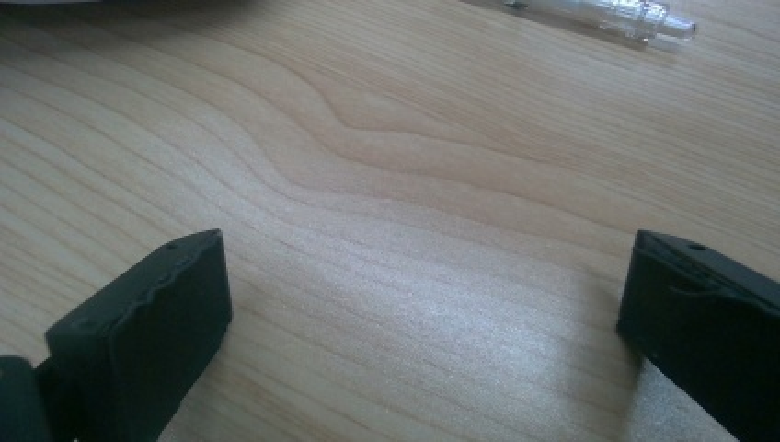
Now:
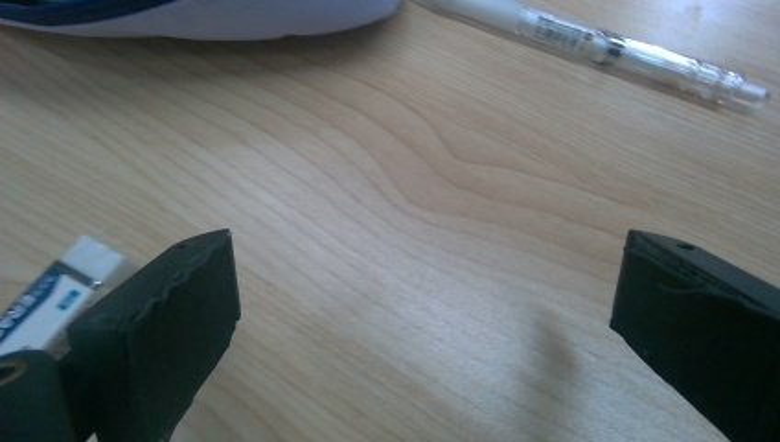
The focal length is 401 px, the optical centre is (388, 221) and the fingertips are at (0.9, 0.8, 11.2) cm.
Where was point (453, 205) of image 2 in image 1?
[340, 181]
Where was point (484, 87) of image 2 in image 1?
[382, 42]
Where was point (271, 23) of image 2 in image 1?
out of view
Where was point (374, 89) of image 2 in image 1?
[253, 53]
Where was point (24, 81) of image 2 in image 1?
out of view
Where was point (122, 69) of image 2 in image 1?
out of view
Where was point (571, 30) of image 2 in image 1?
out of view
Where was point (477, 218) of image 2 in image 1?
[368, 193]
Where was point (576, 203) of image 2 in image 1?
[485, 166]
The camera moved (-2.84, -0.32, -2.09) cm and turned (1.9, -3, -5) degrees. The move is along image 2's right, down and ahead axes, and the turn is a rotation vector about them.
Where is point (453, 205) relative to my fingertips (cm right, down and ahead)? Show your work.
Same point in image 1: (340, 181)
Lens distortion: small
Corrected for the turn = (340, 181) rotated by (-1.9, 3, 5) degrees = (364, 191)
Disparity in x = 364 − 453 = -89 px
Pixels from centre = 364 − 388 = -24 px
Depth = (focal length × move right − pixels from centre × move ahead) ÷ disparity = (401 × (-2.84) − (-24) × (-2.09)) ÷ (-89) = (-1138.84 − 50.16) ÷ (-89) = -1189 ÷ (-89) = 13.4 cm
Right of the camera = (x − centre x) × depth ÷ focal length = (453 − 388) × 13.4 ÷ 401 = 2.2 cm
Down from the camera = (y − centre y) × depth ÷ focal length = (205 − 221) × 13.4 ÷ 401 = -0.5 cm
From the fingertips = (right, down, depth) − fingertips = (2.2, -0.5, 13.4) − (0.9, 0.8, 11.2) = (1.3, -1.3, 2.2) cm
Would closing now pinch that exact spot? no
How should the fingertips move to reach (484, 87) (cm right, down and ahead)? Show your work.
Same point in image 1: (382, 42)
Lens distortion: small
Corrected for the turn = (382, 42) rotated by (-1.9, 3, 5) degrees = (418, 59)
Disparity in x = 418 − 484 = -66 px
Pixels from centre = 418 − 388 = 30 px
Depth = (focal length × move right − pixels from centre × move ahead) ÷ disparity = (401 × (-2.84) − 30 × (-2.09)) ÷ (-66) = (-1138.84 − (-62.7)) ÷ (-66) = -1076.14 ÷ (-66) = 16.3 cm
Right of the camera = (x − centre x) × depth ÷ focal length = (484 − 388) × 16.3 ÷ 401 = 3.9 cm
Down from the camera = (y − centre y) × depth ÷ focal length = (87 − 221) × 16.3 ÷ 401 = -5.4 cm
From the fingertips = (right, down, depth) − fingertips = (3.9, -5.4, 16.3) − (0.9, 0.8, 11.2) = (3.0, -6.2, 5.1) cm
Would closing now pinch that exact spot? no
